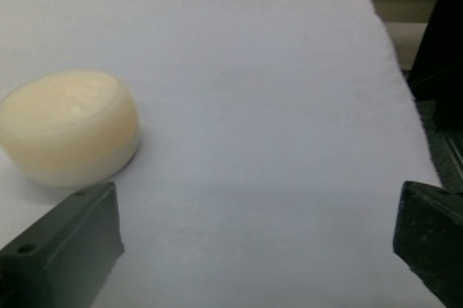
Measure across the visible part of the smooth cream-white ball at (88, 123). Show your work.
Actual span ≈ 6.0 cm
Opposite edges: (6, 150), (135, 108)
Apparent span = sqrt((135 - 6)^2 + (150 - 108)^2) = 136 px
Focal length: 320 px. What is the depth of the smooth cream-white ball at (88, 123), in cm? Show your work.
Distance from the camera = focal length * actual span / apparent span = 320 * 6.0 / 136 = 14.1 cm
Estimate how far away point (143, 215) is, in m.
0.149
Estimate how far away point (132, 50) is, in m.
0.264
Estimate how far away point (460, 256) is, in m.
0.069
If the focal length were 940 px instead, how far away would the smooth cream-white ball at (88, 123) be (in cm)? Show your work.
Distance from the camera = focal length * actual span / apparent span = 940 * 6.0 / 136 = 41.5 cm
